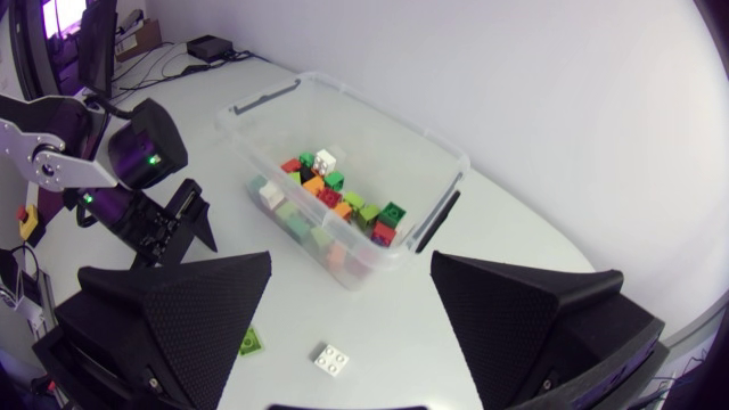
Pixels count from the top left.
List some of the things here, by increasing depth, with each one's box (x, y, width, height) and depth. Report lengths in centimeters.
green toy brick: [239, 327, 24, 28]; 25.9 cm
white toy brick: [314, 345, 35, 32]; 26.5 cm
green toy brick: [276, 202, 21, 20]; 31.2 cm
green toy brick: [286, 215, 25, 29]; 32.9 cm
white toy brick: [260, 181, 25, 30]; 33.5 cm
red toy brick: [371, 222, 25, 25]; 37.8 cm
clear plastic bin: [216, 73, 253, 216]; 38.1 cm
green toy brick: [378, 202, 28, 27]; 39.1 cm
green toy brick: [357, 204, 23, 26]; 39.6 cm
green toy brick: [343, 191, 21, 23]; 41.0 cm
red toy brick: [318, 188, 24, 20]; 42.2 cm
white toy brick: [313, 149, 23, 28]; 42.8 cm
green toy brick: [323, 171, 21, 20]; 43.3 cm

